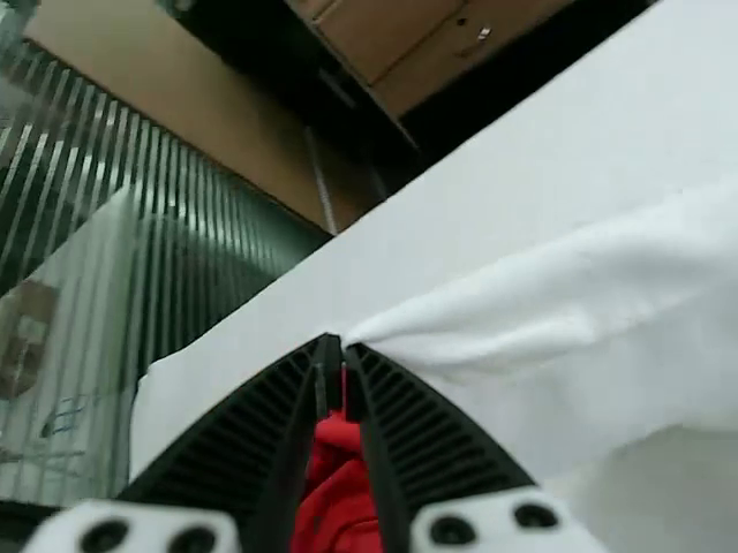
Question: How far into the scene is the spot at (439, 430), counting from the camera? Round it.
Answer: Around 10 cm.

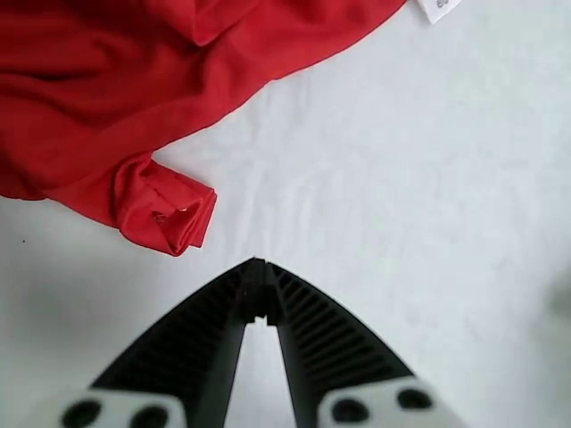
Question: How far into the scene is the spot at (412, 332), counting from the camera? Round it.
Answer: Around 22 cm.

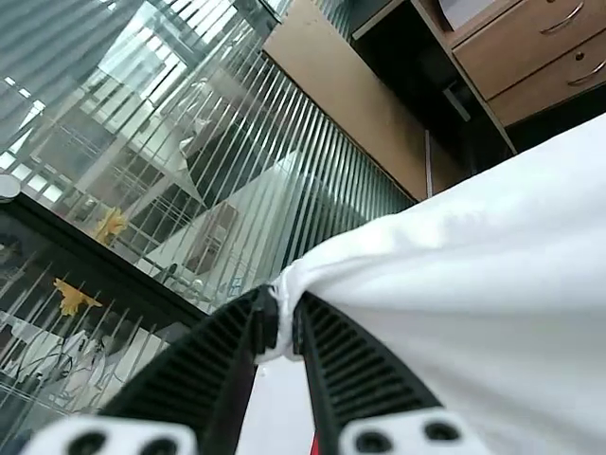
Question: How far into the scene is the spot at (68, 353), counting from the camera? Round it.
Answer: Around 65 cm.

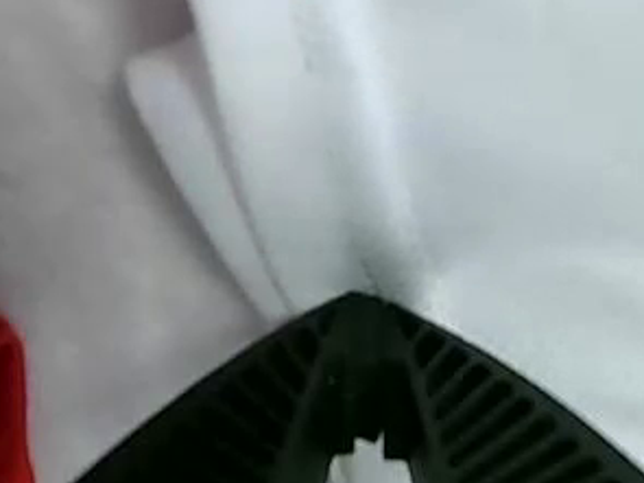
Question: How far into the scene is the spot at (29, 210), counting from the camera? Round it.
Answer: Around 12 cm.

